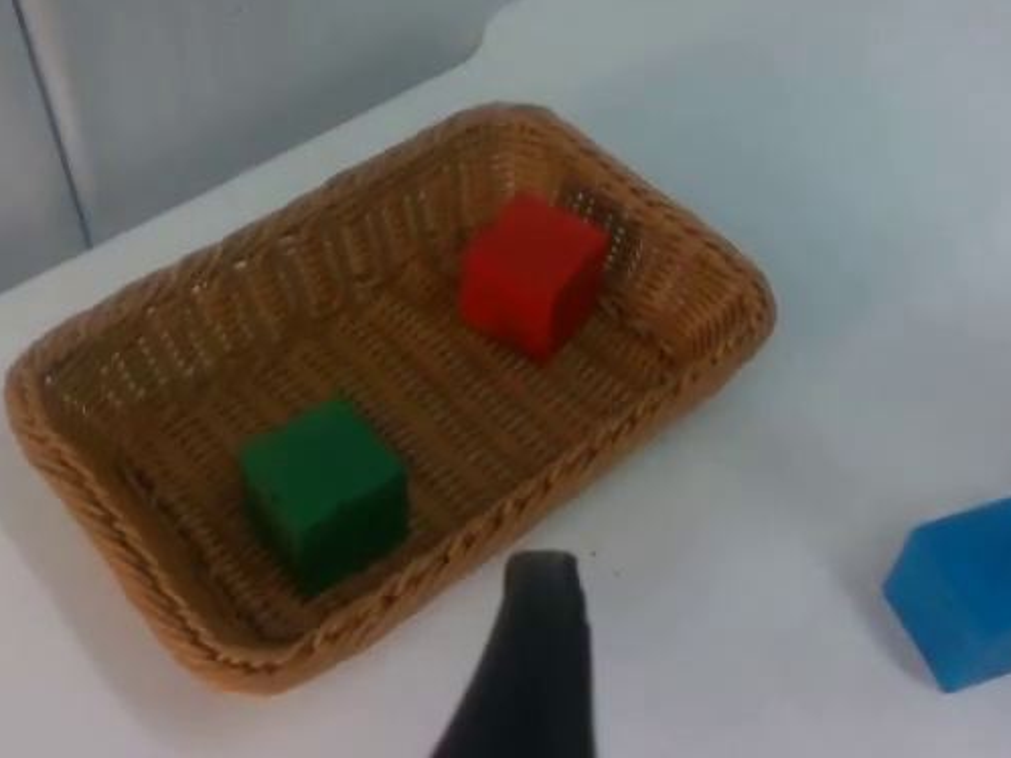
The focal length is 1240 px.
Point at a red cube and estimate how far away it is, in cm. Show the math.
Pixel: (533, 274)
Endpoints: (497, 341), (564, 207)
Apparent size = sqrt((564 - 497)^2 + (341 - 207)^2) = 150 px
True size: about 7.0 cm
Depth = focal length * true size / apparent size = 1240 * 7.0 / 150 = 57.9 cm
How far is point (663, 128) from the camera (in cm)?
71.7
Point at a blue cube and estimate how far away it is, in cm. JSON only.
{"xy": [989, 588], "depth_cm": 46.5}
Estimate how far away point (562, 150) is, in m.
0.605
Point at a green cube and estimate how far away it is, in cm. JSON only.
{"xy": [323, 491], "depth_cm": 47.2}
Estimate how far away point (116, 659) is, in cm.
49.2
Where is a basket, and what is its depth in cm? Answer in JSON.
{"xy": [25, 406], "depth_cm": 49.5}
